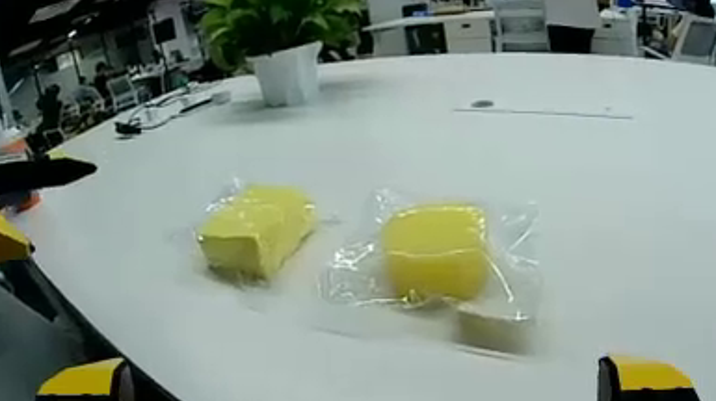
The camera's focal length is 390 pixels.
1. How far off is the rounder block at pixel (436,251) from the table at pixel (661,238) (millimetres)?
About 200 millimetres.
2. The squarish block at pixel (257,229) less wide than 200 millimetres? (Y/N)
Y.
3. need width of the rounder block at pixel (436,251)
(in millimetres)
About 67 millimetres.
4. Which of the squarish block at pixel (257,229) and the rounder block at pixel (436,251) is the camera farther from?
The squarish block.
